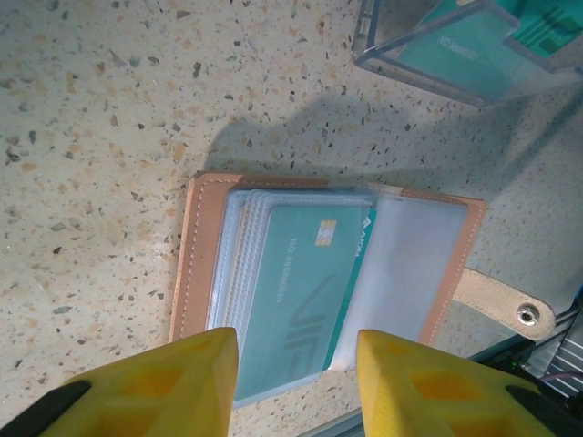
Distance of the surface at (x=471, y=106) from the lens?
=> 0.192 meters.
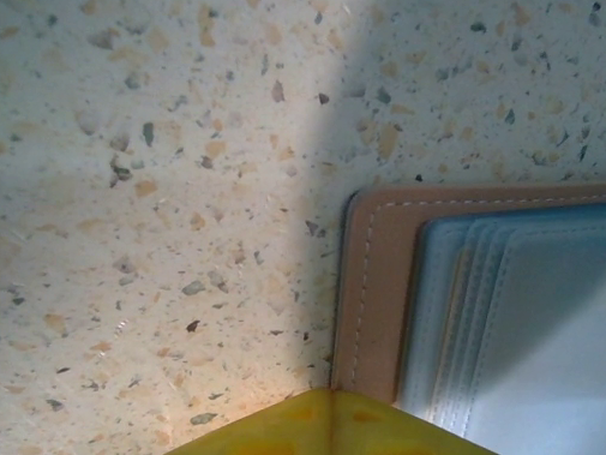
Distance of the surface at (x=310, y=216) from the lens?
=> 0.078 meters.
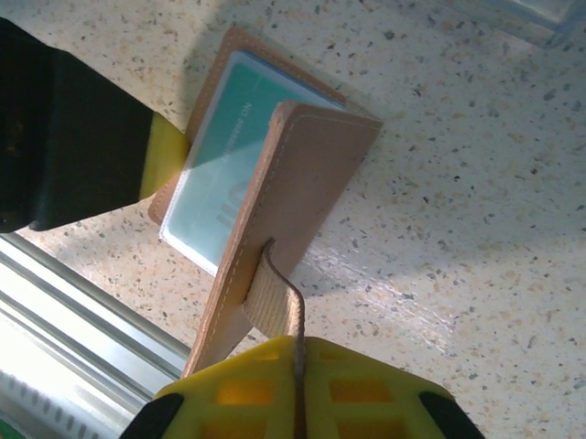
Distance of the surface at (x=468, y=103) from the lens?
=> 0.137 meters.
